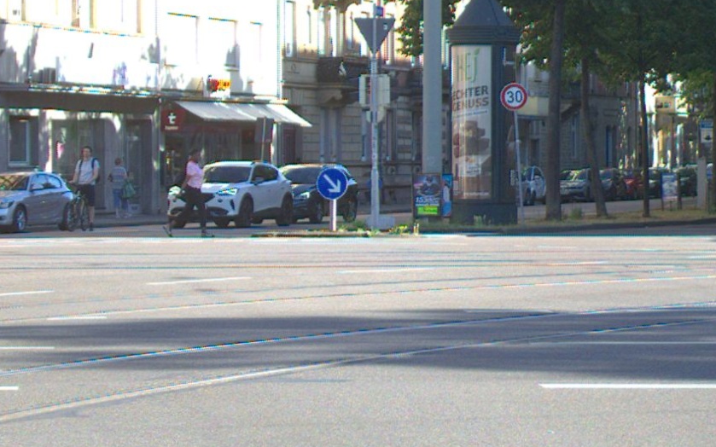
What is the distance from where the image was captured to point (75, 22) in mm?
79889

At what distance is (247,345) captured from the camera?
19.8 m

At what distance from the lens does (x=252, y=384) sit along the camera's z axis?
669 inches

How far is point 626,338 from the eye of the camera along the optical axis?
2058 cm

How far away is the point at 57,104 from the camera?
78.8 meters

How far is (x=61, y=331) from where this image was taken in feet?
69.7

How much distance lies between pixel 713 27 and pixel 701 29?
200 cm

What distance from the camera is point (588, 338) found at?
67.6 ft

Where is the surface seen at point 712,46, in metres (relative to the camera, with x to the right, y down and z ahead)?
(9.64, -4.80, 79.38)

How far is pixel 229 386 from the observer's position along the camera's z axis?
16.7m

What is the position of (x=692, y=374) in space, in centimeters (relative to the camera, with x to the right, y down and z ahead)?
(205, 92, 1789)

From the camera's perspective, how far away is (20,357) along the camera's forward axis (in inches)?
740

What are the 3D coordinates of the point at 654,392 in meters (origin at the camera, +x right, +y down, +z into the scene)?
(1.69, 0.96, 16.67)

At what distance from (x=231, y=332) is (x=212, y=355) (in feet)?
7.25
